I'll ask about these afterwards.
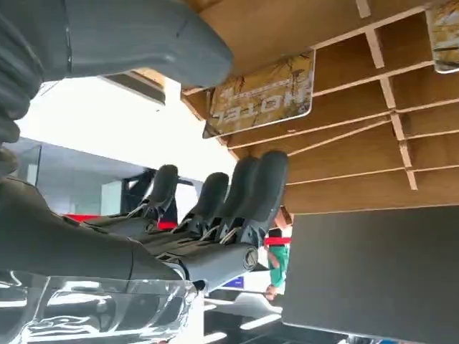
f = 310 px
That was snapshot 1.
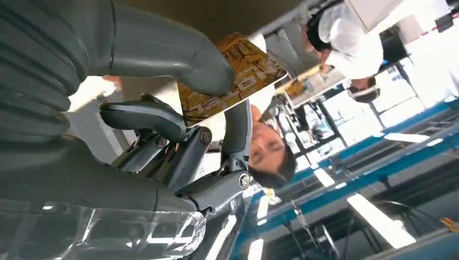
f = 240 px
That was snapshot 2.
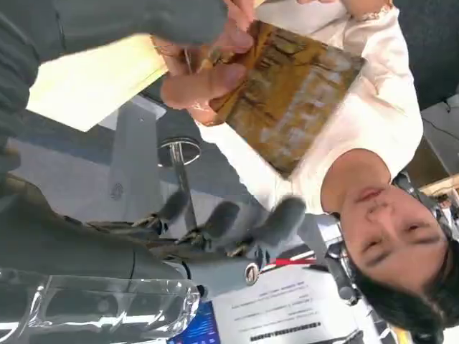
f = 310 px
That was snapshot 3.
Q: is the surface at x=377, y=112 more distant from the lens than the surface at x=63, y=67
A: Yes.
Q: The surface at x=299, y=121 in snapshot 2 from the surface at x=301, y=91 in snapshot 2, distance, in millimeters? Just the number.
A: 1490
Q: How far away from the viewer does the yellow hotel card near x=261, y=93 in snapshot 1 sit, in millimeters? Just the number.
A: 144
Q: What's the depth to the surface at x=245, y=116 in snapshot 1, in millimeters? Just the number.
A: 143
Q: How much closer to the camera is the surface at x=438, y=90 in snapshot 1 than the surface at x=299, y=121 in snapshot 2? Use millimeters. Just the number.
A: 4224
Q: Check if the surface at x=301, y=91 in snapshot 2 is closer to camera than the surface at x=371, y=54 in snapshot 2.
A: No.
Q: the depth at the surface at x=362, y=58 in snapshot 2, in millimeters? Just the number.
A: 1846
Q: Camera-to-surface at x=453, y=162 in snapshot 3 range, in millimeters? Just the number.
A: 2130
